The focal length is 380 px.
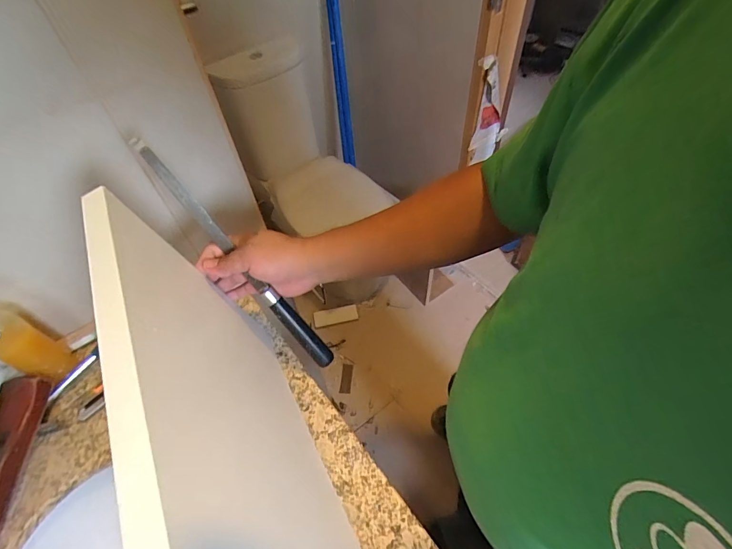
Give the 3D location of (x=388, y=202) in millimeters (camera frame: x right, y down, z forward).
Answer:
(90, -283, 1508)

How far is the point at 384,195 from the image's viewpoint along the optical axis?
58.39 inches

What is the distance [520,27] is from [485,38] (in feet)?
0.407

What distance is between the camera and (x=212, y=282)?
460mm

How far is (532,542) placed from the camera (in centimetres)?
26.0

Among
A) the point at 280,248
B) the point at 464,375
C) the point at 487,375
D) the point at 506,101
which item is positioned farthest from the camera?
the point at 506,101

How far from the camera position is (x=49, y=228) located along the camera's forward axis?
1.637ft

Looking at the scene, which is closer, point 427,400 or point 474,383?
point 474,383

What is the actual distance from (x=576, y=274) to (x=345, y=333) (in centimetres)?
139.4

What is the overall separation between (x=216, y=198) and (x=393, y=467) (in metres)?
1.104

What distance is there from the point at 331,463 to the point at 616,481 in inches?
13.25

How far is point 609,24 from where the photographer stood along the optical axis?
22.8 centimetres

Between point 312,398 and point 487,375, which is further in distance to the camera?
point 312,398

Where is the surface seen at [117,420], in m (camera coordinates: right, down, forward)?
(-0.136, 0.080, 0.210)

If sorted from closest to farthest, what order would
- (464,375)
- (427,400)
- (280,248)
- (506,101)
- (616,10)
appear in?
(616,10) → (464,375) → (280,248) → (506,101) → (427,400)

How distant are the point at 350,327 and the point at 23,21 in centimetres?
131.8

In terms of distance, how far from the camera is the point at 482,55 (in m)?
1.048

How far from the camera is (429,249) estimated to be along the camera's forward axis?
0.431 meters

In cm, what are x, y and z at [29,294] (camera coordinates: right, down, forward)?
(-44.8, 2.7, 51.0)

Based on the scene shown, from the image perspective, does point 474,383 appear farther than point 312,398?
No

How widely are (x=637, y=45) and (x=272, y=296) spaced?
0.393m

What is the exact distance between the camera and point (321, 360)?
497 mm

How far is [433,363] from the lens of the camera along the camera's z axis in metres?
1.487
